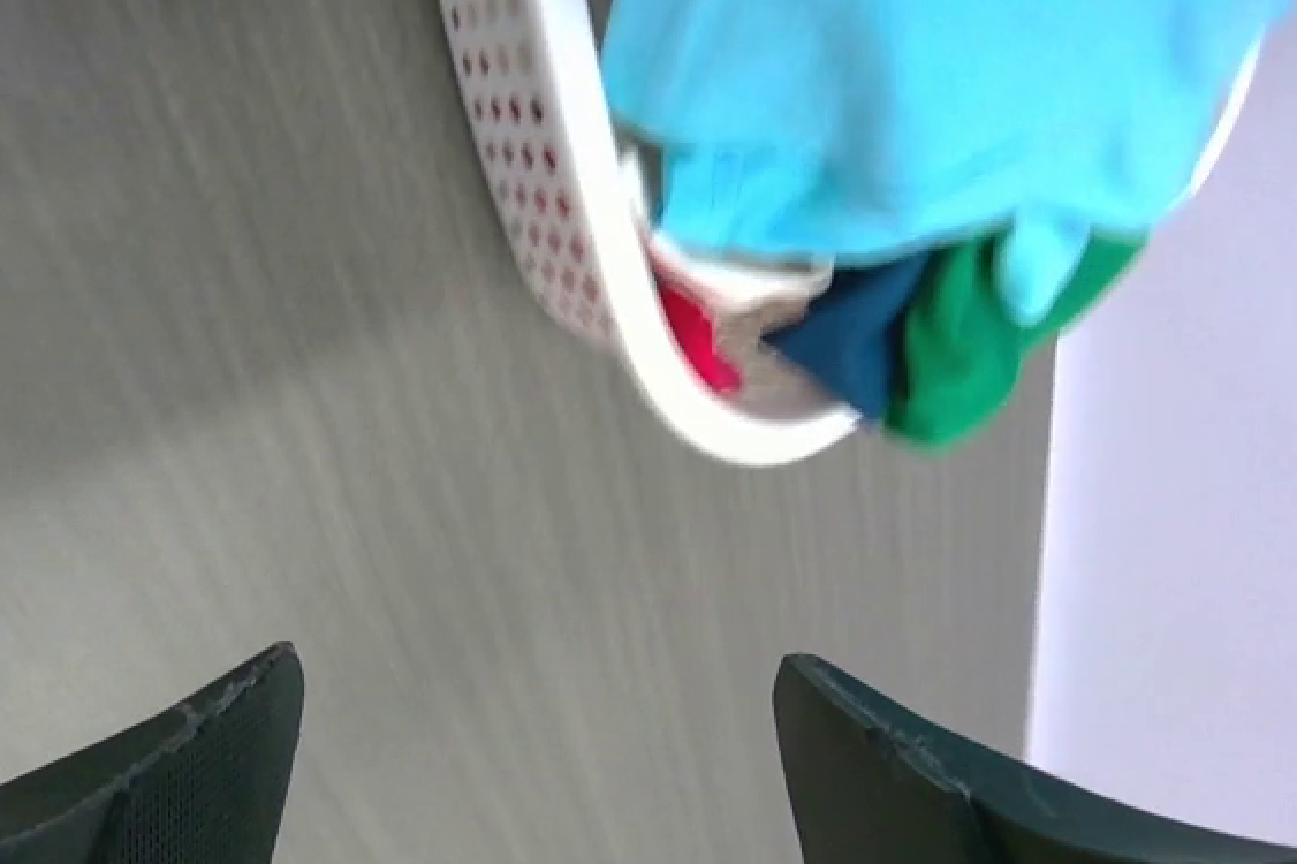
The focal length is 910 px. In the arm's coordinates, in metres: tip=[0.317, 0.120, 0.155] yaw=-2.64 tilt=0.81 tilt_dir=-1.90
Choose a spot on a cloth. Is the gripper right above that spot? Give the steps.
Cloth: pixel (915, 123)
Where the gripper would land: (236, 476)
Offset right in the picture ≈ 0.095 m
Offset up in the picture ≈ 0.087 m
Picture right, in the arm's axes = (cos(yaw), sin(yaw)) = (cos(-2.64), sin(-2.64)) = (-0.877, -0.481)
Picture up, in the arm's axes = (-sin(yaw), cos(yaw)) = (0.481, -0.877)
Move = offset right × picture right + offset up × picture up = 0.095 × (-0.877, -0.481) + 0.087 × (0.481, -0.877) = (-0.041, -0.122) m
Goal = tip + move = (0.317, 0.120) + (-0.041, -0.122) = (0.276, -0.002) m
Length of the move = √((-0.041)² + (-0.122)²) = 0.129 m
Lined up (within 0.02 m)? 0.129 ≥ 0.02, so no
